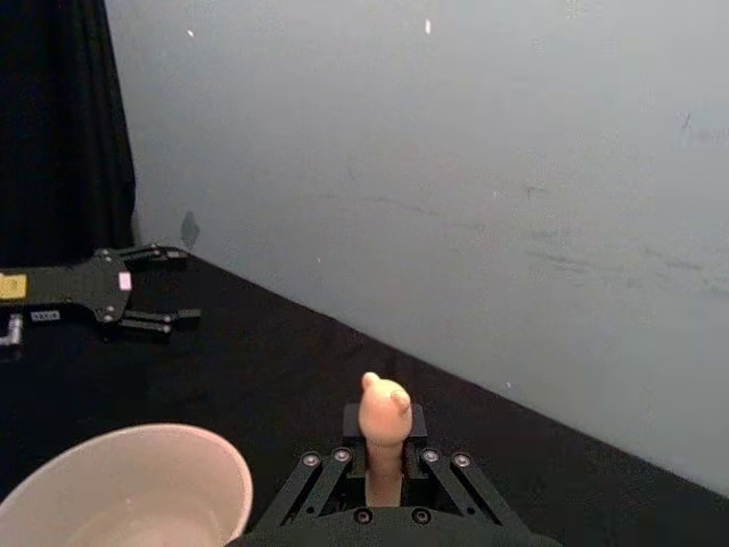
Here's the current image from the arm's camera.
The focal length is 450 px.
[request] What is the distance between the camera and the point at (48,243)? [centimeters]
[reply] 88.6 cm
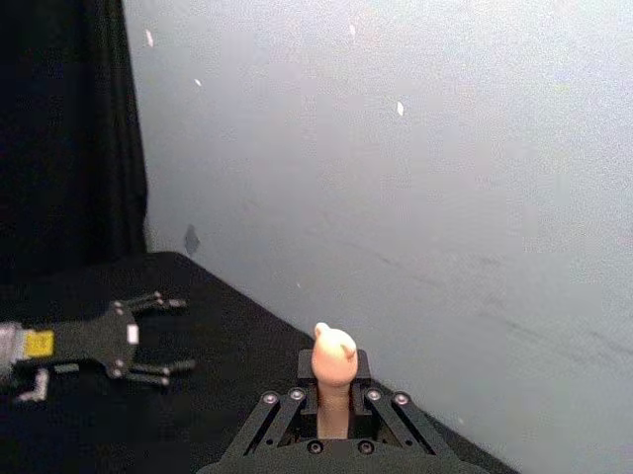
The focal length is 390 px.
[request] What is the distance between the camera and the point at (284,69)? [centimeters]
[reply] 54.8 cm
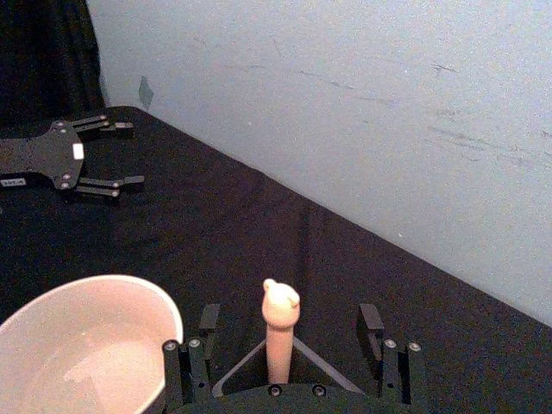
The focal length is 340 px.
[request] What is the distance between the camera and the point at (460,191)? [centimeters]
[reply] 37.0 cm
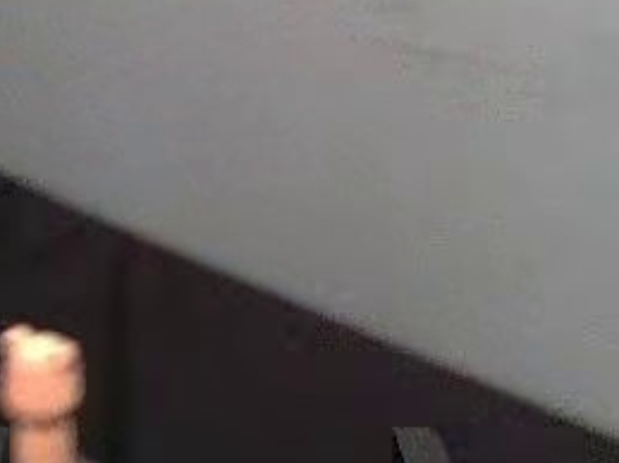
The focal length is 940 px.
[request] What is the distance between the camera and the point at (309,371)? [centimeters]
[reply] 48.8 cm
